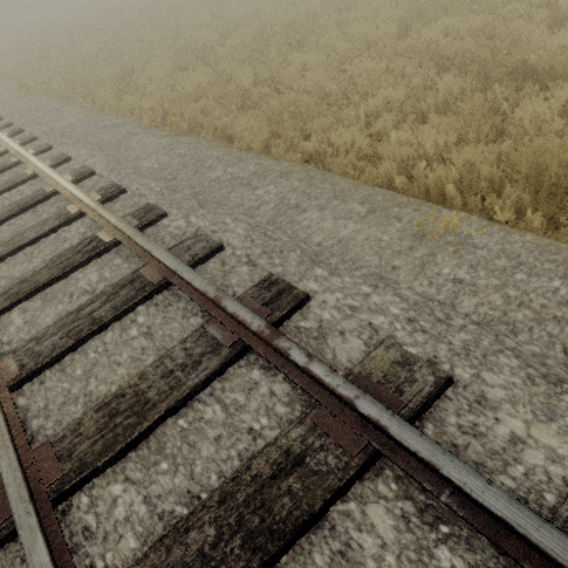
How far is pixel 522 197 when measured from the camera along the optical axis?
4.48 meters

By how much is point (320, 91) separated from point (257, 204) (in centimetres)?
381

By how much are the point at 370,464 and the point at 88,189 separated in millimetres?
5687

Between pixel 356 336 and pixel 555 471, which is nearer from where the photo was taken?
pixel 555 471

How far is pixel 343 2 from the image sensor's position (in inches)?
511

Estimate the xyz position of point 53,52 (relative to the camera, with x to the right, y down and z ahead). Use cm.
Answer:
(-1115, -1130, 2475)

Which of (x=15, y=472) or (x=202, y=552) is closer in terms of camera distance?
(x=202, y=552)

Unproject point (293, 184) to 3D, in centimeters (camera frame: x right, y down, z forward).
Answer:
(11, -109, 563)

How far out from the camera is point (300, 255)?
4316 mm

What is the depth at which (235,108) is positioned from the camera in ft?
29.1

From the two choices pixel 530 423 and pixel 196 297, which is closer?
pixel 530 423

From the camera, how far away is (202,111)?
1004cm

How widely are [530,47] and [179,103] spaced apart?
20.6 ft

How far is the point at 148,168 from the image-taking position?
7.38 metres

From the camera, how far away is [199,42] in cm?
1420

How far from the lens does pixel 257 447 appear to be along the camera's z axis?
9.83ft

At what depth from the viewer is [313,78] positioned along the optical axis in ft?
27.2

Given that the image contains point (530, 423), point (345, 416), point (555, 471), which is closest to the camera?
point (555, 471)

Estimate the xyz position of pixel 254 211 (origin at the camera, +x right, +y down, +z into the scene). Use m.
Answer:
(-0.30, -0.77, 5.41)

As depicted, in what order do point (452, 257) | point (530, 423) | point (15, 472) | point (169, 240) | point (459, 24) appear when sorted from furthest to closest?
point (459, 24), point (169, 240), point (452, 257), point (15, 472), point (530, 423)

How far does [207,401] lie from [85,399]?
37.6 inches

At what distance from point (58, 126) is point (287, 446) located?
10.4 m
